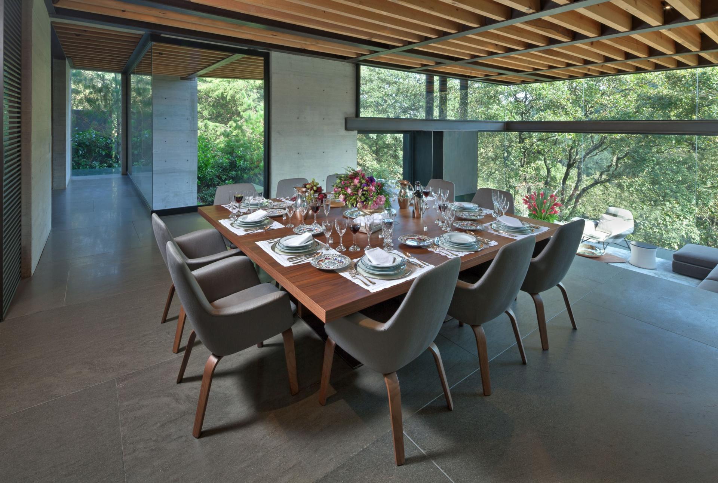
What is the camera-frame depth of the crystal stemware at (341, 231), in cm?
232.5
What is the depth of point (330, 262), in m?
2.016
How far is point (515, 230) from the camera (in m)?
2.727
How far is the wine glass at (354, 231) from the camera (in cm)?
227.9
